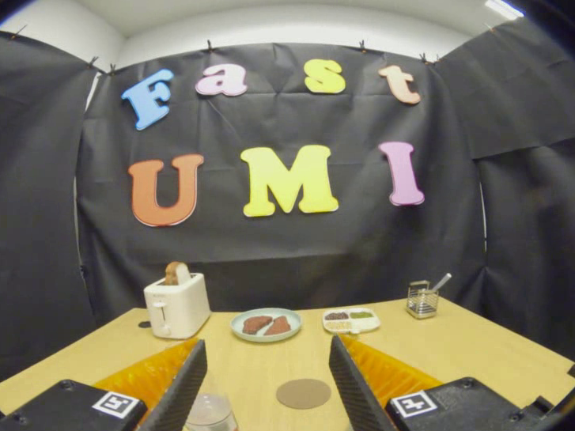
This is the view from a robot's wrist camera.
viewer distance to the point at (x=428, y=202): 97.3 cm
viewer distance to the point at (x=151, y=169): 92.1 cm
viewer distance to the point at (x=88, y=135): 87.0 cm
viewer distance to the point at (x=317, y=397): 32.1 cm
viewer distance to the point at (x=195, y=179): 92.8 cm
